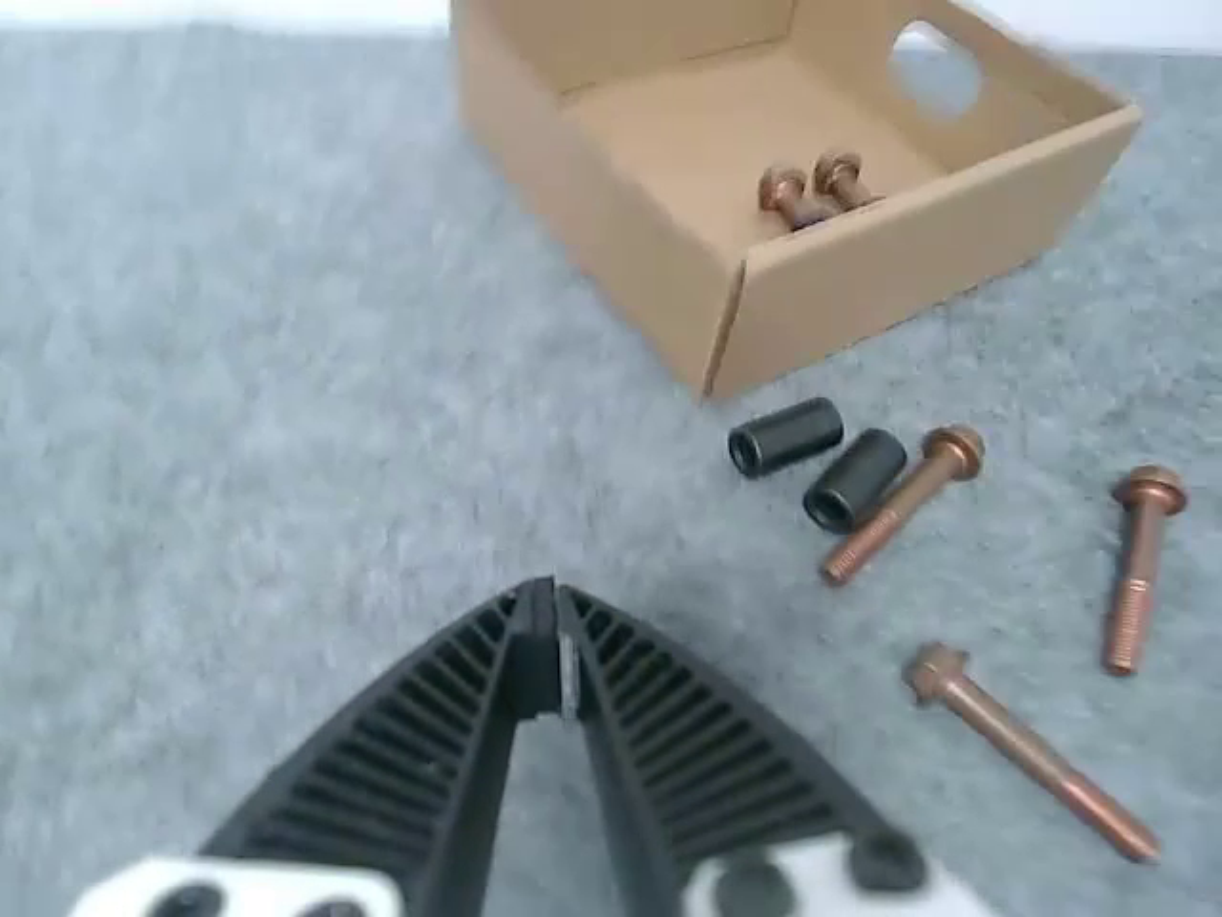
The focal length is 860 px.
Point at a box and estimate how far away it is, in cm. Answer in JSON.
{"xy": [634, 115], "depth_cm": 40.1}
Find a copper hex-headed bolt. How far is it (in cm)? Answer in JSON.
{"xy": [837, 170], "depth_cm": 36.4}
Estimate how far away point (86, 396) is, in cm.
27.5
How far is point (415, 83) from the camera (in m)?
0.399
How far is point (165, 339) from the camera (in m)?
0.293
